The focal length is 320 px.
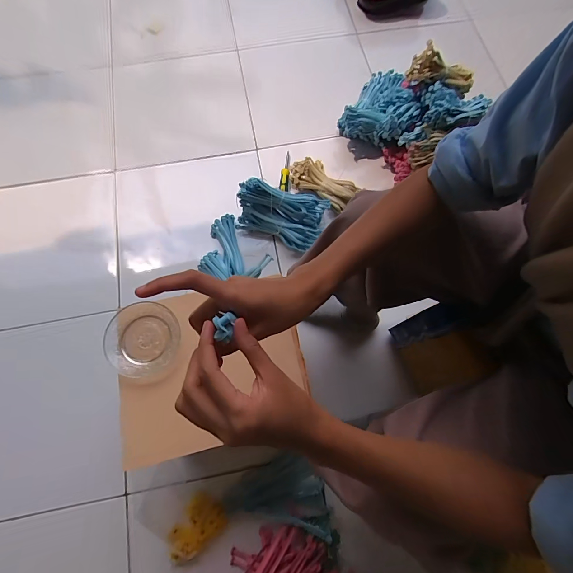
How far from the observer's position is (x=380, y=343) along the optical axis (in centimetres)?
74.2

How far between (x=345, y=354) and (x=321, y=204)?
363 mm

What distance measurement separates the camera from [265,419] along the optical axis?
0.769ft

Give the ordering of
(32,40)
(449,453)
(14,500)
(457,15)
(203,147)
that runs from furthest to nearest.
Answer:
(203,147) > (32,40) > (457,15) > (14,500) > (449,453)

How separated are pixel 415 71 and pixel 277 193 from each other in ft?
1.38

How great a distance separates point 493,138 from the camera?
266mm

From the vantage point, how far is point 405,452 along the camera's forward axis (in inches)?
11.40

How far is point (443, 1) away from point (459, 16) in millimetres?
92

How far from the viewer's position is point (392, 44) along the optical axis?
1109mm

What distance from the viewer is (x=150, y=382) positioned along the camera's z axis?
48.7 cm

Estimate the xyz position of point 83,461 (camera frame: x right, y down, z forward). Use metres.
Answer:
(-0.438, 0.379, 0.700)

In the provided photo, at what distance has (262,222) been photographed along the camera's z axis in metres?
0.80

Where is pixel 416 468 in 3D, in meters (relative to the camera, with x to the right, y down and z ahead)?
(0.112, 0.157, 0.279)

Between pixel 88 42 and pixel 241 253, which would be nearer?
pixel 241 253

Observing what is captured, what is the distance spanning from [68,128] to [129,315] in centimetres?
75.1

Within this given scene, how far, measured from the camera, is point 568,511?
0.23 m

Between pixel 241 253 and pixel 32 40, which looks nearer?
pixel 241 253

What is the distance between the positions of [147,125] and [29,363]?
1.46 meters

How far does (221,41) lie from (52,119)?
78.8 cm

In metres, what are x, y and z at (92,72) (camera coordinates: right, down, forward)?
(-0.582, -0.643, 0.971)

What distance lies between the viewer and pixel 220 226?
805 mm

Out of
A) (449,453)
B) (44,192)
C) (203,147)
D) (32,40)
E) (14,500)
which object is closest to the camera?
(449,453)
